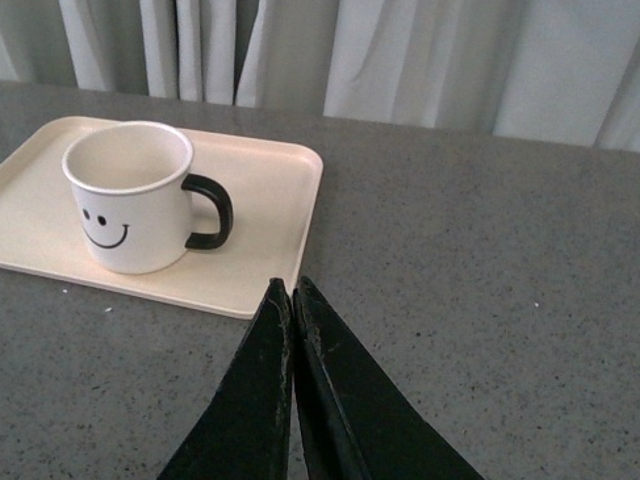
distance from camera to the mug seen at (126, 170)? A rough figure will do. Reply in plain English. -> The camera is separated from the mug seen at (126, 170) by 43 centimeters.
Tell me how far it is between the handle seen at (197, 183) and the mug seen at (126, 170). A rough figure will do. Reply in plain English. -> Straight-line distance, the handle seen at (197, 183) to the mug seen at (126, 170): 9 centimeters.
Find the true width of the mug seen at (126, 170). A rough figure will do. Reply in plain English. -> The mug seen at (126, 170) measures 9 centimeters across.
